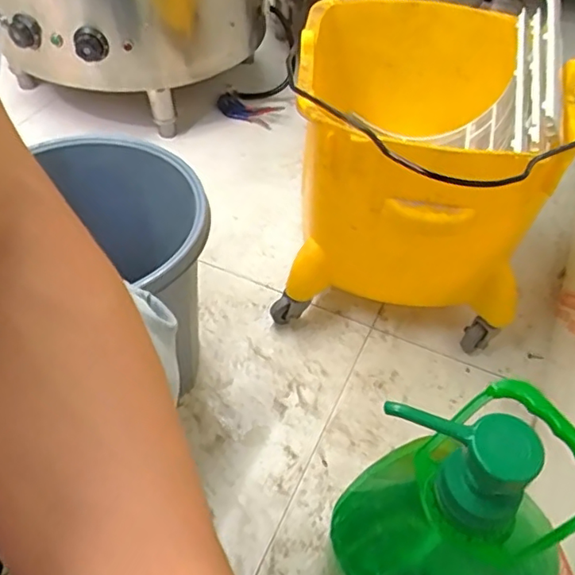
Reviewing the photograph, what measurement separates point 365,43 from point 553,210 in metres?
0.431

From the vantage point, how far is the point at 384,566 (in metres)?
0.386

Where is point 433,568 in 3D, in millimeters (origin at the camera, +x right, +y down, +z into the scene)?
(94, 182, 368)

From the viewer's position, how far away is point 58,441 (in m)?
0.197

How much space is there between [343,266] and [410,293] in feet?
0.308

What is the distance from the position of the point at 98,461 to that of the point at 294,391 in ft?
1.931

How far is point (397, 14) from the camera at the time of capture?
900 millimetres

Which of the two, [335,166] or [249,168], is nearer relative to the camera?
[335,166]

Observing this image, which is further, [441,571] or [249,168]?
[249,168]

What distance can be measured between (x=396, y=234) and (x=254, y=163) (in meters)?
0.533

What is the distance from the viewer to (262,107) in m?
1.206

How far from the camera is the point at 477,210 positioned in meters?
0.604

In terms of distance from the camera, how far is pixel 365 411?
757 mm

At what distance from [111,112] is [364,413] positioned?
76.3 centimetres

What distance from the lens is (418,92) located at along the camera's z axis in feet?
3.283

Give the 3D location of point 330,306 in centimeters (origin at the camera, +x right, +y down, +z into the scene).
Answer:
(6.7, 2.9, 87.7)

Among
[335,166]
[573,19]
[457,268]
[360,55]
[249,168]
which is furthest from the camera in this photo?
[573,19]

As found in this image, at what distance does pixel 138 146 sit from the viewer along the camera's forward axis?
2.159 feet

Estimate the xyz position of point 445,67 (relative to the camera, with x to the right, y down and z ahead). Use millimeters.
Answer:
(262, -364, 934)

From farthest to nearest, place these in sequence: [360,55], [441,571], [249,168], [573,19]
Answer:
[573,19] → [249,168] → [360,55] → [441,571]

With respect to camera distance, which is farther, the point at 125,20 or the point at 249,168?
the point at 249,168

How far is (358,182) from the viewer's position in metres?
0.611

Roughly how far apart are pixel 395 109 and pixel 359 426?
60.4 cm
